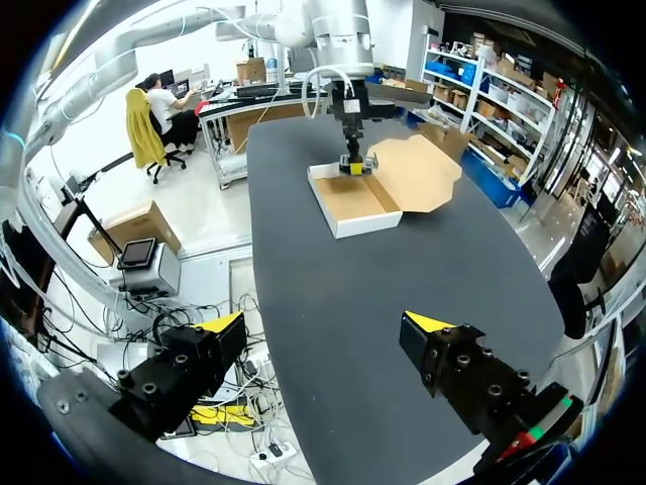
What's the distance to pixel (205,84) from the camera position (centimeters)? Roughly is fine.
Its depth is about 198 centimeters.
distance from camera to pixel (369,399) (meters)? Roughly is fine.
The camera is 0.23 meters from pixel (369,399).
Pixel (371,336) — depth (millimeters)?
286 millimeters, roughly.
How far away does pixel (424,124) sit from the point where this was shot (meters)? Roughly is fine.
It's roughly 2.01 meters from the lens.
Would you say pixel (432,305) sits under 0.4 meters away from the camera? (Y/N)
Y
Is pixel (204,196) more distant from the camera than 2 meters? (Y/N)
N
